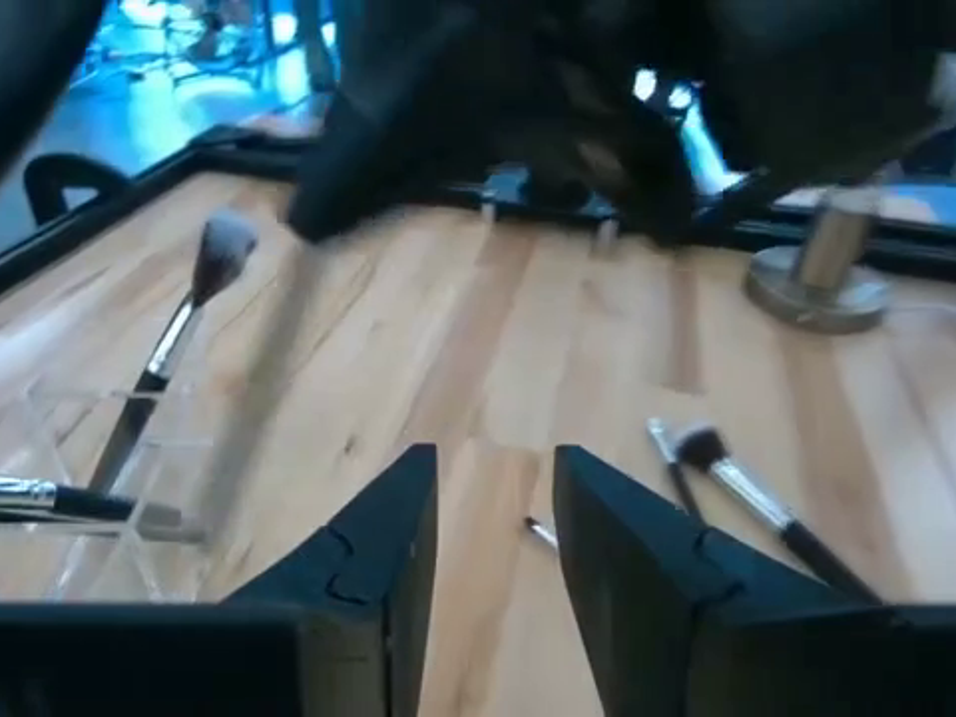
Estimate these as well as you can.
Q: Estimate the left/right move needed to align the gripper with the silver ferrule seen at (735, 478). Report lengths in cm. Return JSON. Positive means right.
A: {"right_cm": 14.2}
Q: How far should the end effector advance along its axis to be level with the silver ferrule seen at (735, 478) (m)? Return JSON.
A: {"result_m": 0.197}
